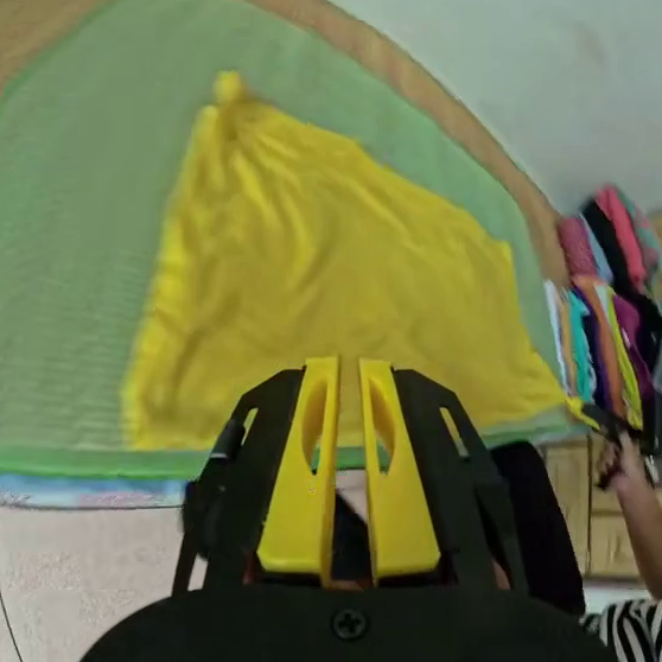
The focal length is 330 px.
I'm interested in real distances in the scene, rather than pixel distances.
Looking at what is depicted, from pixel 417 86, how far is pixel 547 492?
955 millimetres

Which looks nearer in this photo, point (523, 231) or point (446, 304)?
point (446, 304)

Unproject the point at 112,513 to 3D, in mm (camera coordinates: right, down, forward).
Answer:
(-475, 369, 554)

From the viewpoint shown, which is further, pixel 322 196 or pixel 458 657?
pixel 322 196

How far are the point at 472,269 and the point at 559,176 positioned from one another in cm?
105.5

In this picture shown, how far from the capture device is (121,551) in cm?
53.3

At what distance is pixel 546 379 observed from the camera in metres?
0.637

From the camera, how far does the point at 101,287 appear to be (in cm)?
21.9

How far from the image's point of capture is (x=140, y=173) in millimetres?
265

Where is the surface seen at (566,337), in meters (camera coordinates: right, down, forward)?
(0.670, 0.002, 0.811)

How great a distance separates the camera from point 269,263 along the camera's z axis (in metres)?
0.309

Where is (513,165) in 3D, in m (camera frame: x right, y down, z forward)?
(0.671, -0.644, 1.073)

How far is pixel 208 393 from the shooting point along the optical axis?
239 millimetres

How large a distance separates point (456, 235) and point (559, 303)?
0.546 m

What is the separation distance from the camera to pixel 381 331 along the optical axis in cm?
37.4

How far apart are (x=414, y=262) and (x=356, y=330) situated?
0.562 feet

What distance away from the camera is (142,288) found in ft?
0.782

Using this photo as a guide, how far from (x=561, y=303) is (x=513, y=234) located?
0.859ft

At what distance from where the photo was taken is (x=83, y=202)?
22.6 cm

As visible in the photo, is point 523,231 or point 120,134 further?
point 523,231

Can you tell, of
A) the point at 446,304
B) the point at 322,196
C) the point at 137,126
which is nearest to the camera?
the point at 137,126

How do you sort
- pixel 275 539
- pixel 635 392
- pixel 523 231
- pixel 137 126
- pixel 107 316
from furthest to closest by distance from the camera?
pixel 523 231, pixel 635 392, pixel 137 126, pixel 107 316, pixel 275 539

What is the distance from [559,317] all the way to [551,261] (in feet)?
0.985
